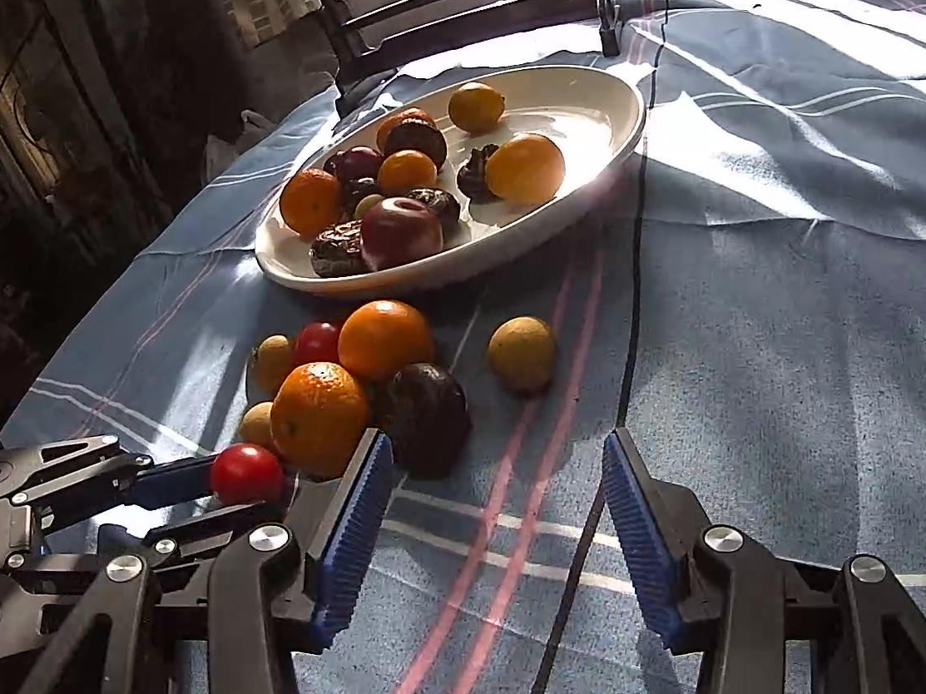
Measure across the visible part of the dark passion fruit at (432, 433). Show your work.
Actual span ≈ 3.9 cm
Edges: (400, 370), (451, 469)
Span in pixels = sqrt((451 - 400)^2 + (469 - 370)^2) = 111 px
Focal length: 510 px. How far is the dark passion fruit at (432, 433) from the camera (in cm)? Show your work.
Depth = focal length * actual span / span in pixels = 510 * 3.9 / 111 = 17.9 cm
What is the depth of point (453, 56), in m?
0.626
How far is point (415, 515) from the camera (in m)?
0.161
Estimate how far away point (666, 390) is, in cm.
16.7
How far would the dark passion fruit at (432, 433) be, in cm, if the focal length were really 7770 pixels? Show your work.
Depth = focal length * actual span / span in pixels = 7770 * 3.9 / 111 = 273.0 cm
